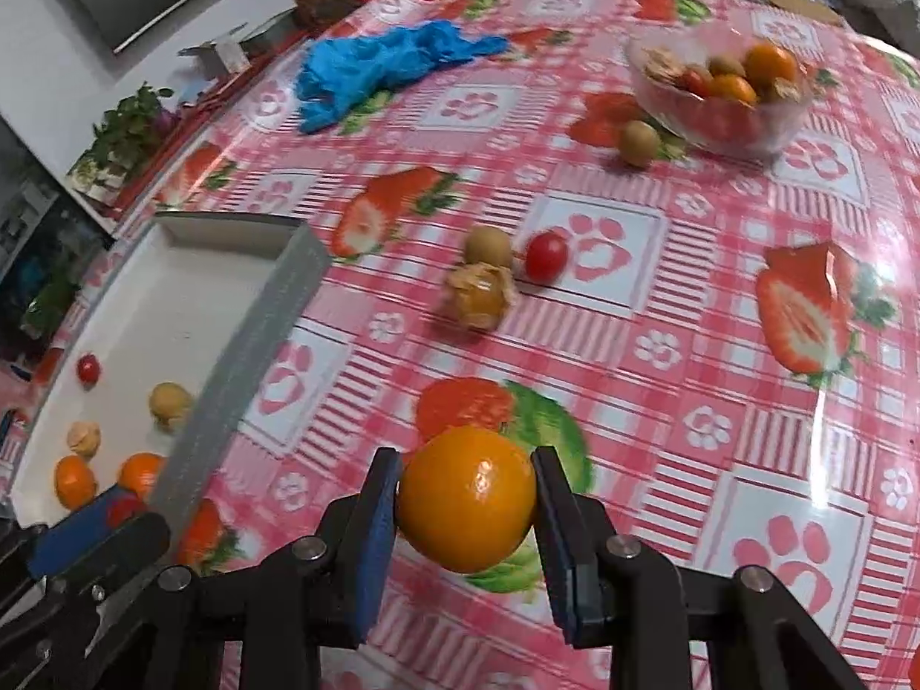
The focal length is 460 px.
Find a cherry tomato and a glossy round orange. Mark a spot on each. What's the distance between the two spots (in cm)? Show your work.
Cherry tomato: at (546, 253), depth ≈ 20.2 cm
Glossy round orange: at (138, 471), depth ≈ 18.7 cm
Gap in the image plane ≈ 23.2 cm
Depth gap = 20.2 - 18.7 = 1.5 cm
Total distance = √(gap in the image plane² + depth gap²) = √(23.2² + 1.5²) = 23.2 cm
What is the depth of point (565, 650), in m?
0.13
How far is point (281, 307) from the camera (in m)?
0.23
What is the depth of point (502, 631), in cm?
14.3
